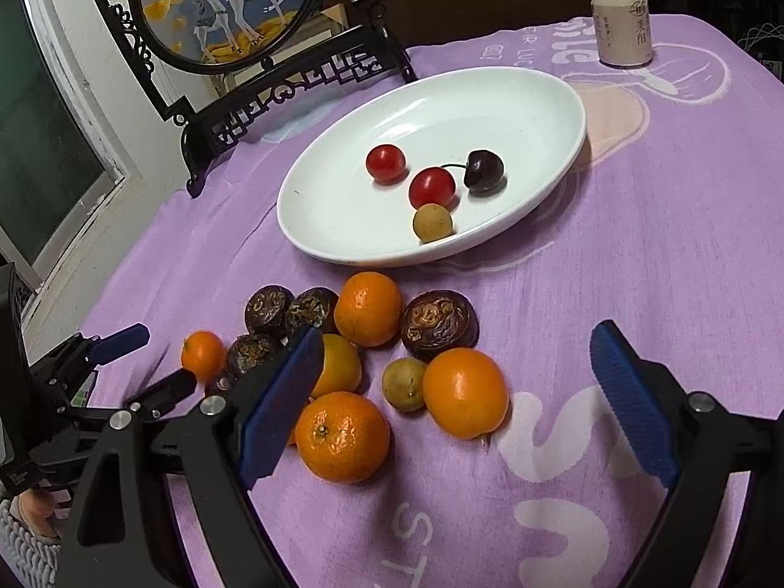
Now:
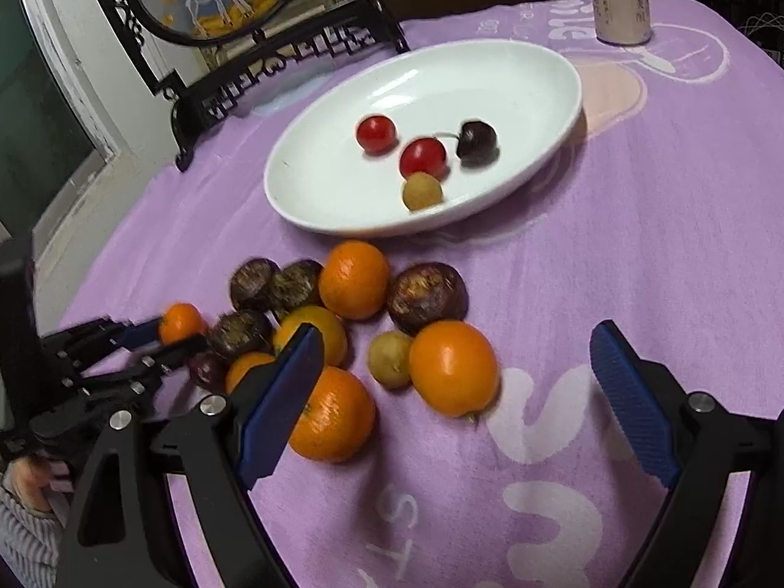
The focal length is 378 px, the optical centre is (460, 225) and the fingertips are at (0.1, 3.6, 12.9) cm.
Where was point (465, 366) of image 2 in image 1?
[476, 390]
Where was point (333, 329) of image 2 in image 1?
[348, 356]
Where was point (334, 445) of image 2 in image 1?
[350, 466]
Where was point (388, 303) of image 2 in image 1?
[401, 331]
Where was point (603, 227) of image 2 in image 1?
[608, 253]
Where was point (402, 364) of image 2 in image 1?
[415, 389]
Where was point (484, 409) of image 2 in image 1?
[495, 431]
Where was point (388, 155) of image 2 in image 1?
[397, 184]
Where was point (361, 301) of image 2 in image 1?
[375, 330]
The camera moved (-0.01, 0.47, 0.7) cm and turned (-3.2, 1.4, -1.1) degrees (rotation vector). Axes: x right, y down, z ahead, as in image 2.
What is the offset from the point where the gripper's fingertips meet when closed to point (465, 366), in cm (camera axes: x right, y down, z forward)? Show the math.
Match in image 1: (476, 390)
Lens distortion: small
Corrected for the turn = (476, 390) rotated by (3.2, -1.4, 1.1) degrees = (464, 366)
Parallax in x = 464 - 465 = -1 px, too small to triangulate
Depth by eye ~ 13.7 cm
Right of the camera ~ 0.2 cm
Down from the camera ~ 5.4 cm
Offset = (right, down, depth) - fingertips = (0.2, 5.4, 13.7) - (0.1, 3.6, 12.9) = (0.1, 1.8, 0.8) cm
Between the fingers? no
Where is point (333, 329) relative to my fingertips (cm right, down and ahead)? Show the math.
Match in image 1: (348, 356)
Lens distortion: small
Corrected for the turn = (348, 356) rotated by (3.2, -1.4, 1.1) degrees = (338, 331)
Parallax in x = 338 - 333 = 5 px, too small to triangulate
Depth by eye ~ 17.0 cm
Right of the camera ~ -6.1 cm
Down from the camera ~ 5.0 cm
Offset = (right, down, depth) - fingertips = (-6.1, 5.0, 17.0) - (0.1, 3.6, 12.9) = (-6.2, 1.4, 4.1) cm
Between the fingers? no
